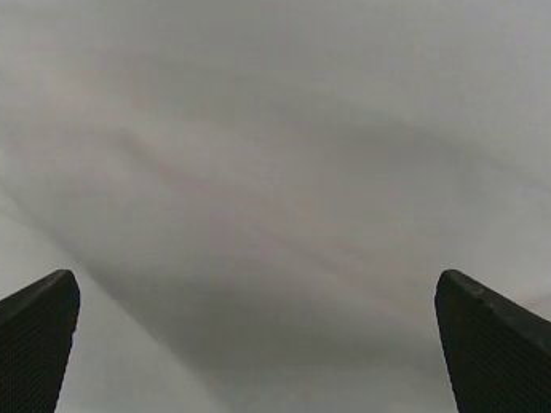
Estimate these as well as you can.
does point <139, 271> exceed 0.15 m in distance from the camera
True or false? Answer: true
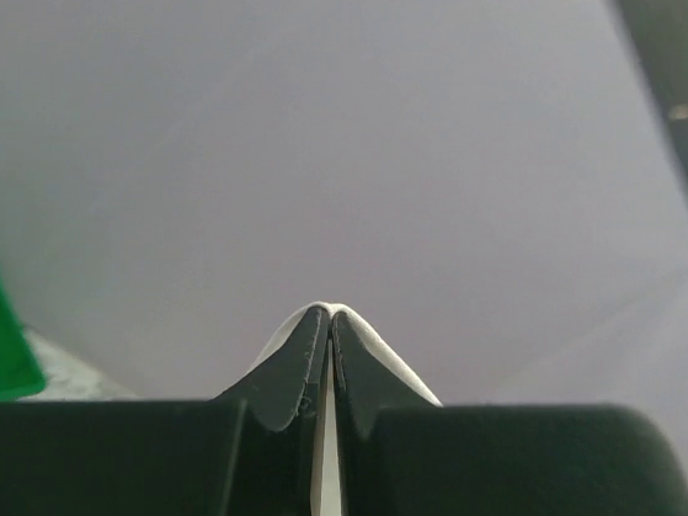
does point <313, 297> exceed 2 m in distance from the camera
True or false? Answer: false
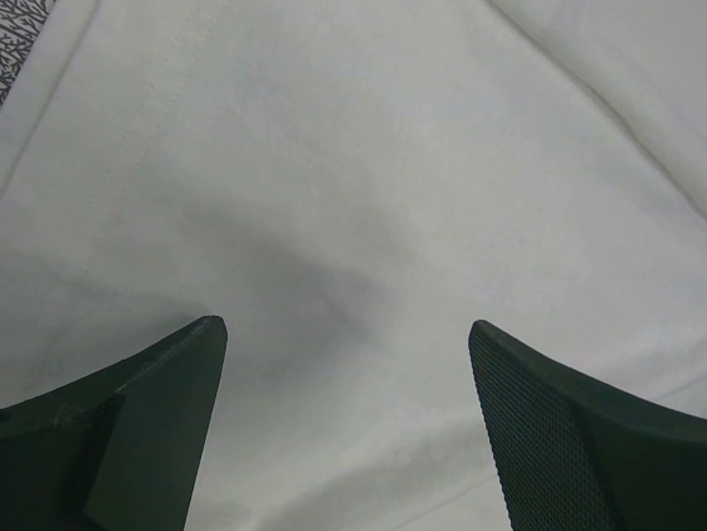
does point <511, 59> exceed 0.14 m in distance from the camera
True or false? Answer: true
